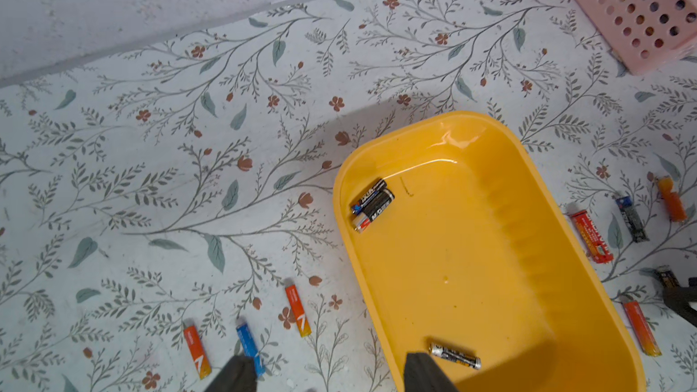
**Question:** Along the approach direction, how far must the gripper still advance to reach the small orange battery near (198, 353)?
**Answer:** 114 mm

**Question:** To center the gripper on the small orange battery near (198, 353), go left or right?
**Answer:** Left

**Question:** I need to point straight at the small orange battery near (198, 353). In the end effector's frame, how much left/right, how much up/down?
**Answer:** 121 mm left and 141 mm down

